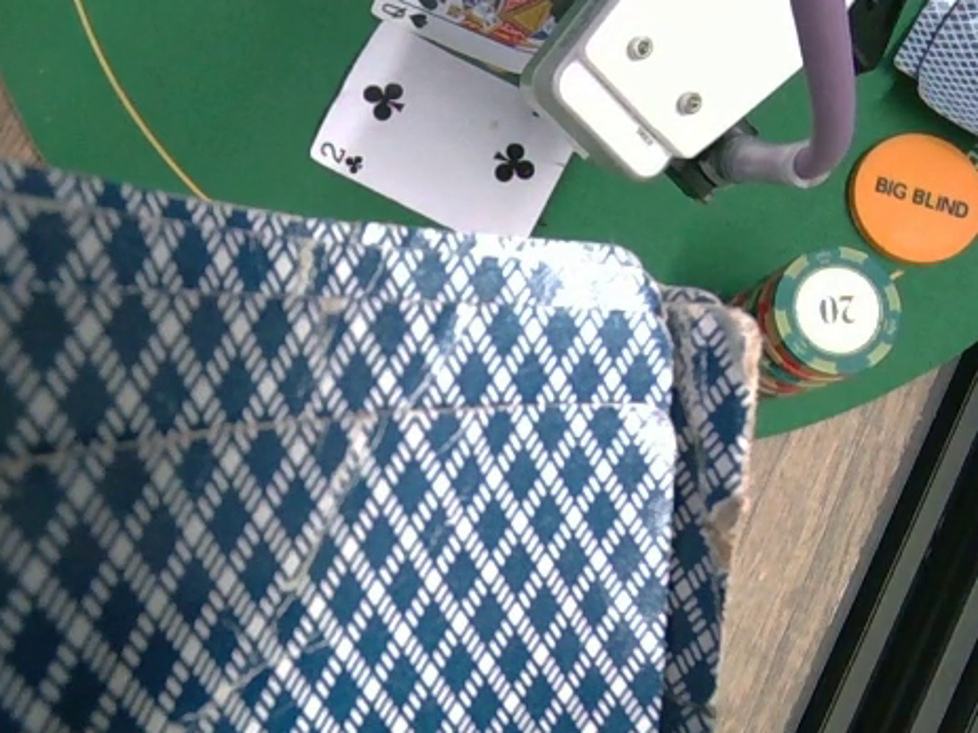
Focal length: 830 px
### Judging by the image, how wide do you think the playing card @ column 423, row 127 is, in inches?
Best guess: 2.3 in.

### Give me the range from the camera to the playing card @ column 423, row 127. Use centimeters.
Roughly 30.1 cm from the viewpoint.

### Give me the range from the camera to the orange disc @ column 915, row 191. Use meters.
About 0.298 m from the camera.

